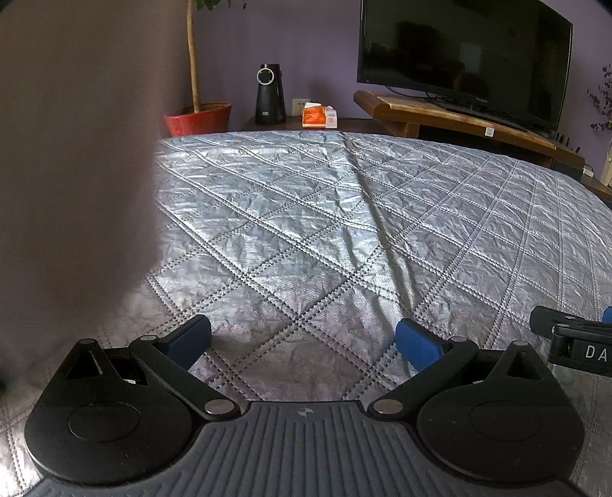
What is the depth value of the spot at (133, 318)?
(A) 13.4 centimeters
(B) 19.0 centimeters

(A)

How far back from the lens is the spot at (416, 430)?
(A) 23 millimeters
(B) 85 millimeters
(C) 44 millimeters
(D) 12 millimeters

(C)

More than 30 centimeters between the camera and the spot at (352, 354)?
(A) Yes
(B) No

(B)

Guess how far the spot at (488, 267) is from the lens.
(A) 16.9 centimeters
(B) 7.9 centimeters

(A)

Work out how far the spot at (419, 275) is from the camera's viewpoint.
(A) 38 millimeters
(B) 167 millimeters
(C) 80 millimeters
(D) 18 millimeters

(B)

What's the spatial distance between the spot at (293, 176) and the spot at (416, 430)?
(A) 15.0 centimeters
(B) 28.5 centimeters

(B)

